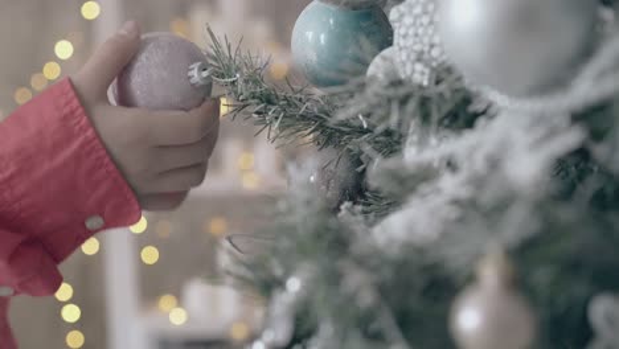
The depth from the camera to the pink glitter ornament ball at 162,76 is 779 mm.
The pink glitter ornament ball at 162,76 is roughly 60 mm across.
